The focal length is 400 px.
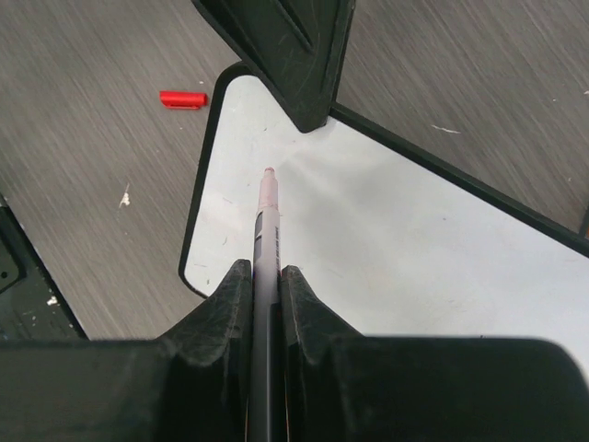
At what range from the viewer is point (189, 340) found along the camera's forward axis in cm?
7.9

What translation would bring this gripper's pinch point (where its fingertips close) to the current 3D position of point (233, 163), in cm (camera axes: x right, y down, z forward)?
(-2.4, -5.2, 7.2)

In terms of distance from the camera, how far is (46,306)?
1.175 feet

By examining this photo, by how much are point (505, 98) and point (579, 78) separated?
6.3cm

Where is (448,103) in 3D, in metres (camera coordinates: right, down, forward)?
(0.134, -0.102, 0.354)

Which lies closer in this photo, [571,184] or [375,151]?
[375,151]

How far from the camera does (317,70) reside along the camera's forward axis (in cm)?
16.0

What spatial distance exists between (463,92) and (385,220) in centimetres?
21.3

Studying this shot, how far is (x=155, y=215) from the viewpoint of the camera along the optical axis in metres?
0.36

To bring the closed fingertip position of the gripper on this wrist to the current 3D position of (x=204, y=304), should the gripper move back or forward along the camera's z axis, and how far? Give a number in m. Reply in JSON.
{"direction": "back", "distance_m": 0.045}

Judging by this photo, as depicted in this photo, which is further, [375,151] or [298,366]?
[375,151]

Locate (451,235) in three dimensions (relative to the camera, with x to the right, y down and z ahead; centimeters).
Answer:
(7.5, 0.7, 19.5)

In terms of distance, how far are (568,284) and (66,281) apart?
0.38 meters

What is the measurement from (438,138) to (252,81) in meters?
0.22

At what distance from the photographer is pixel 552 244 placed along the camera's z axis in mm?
178

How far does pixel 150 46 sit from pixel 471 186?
1.040 ft

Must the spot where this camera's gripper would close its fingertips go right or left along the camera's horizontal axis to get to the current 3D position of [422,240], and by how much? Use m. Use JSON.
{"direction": "right", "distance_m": 0.074}

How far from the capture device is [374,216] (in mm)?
205

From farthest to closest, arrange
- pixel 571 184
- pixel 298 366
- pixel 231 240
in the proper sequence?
pixel 571 184 > pixel 231 240 > pixel 298 366

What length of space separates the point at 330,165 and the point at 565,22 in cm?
30.3

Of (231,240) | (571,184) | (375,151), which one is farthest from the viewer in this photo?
(571,184)

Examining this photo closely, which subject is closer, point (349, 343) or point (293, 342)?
point (349, 343)

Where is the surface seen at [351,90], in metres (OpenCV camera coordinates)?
(0.050, -0.115, 0.357)

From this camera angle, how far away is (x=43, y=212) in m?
0.36

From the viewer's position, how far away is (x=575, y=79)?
35.2 centimetres

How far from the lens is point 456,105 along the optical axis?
13.95 inches

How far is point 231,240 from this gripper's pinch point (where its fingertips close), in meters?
0.12
